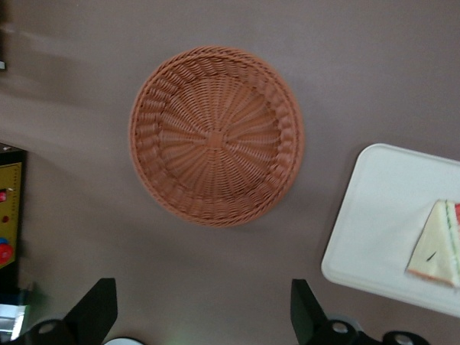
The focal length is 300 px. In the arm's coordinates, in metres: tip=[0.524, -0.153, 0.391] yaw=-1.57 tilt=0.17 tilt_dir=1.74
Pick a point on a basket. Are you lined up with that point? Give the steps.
Basket: at (215, 136)
Going straight down, the gripper lands at: (255, 175)
Error right in the image ~ -0.071 m
Error up in the image ~ 0.070 m
Image right, in the arm's axes = (cos(yaw), sin(yaw)) = (cos(-1.57), sin(-1.57)) = (0.001, -1.000)
Image up, in the arm's axes = (-sin(yaw), cos(yaw)) = (1.000, 0.001)
Move = error right * image right + error up * image up = -0.071 * (0.001, -1.000) + 0.070 * (1.000, 0.001) = (0.070, 0.071) m
Goal = tip + move = (0.524, -0.153) + (0.070, 0.071) = (0.594, -0.082) m
Length of the move = sqrt(0.070**2 + 0.071**2) = 0.100 m
Lined up (within 0.02 m)? 0.100 >= 0.02, so no
